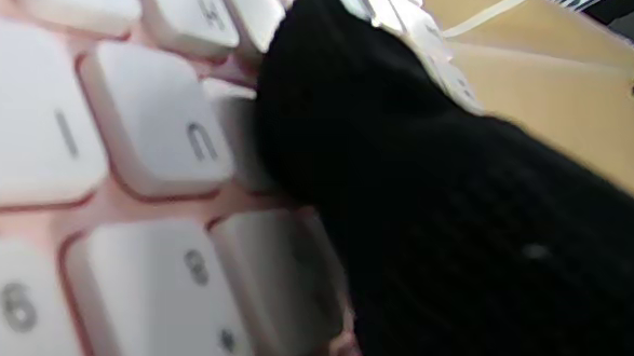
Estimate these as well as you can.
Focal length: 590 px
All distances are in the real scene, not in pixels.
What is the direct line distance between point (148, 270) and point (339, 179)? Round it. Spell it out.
three centimetres
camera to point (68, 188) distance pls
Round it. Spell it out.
six centimetres
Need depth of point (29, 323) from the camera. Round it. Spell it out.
five centimetres
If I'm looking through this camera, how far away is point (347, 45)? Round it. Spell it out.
nine centimetres
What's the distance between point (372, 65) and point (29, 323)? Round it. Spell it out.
six centimetres
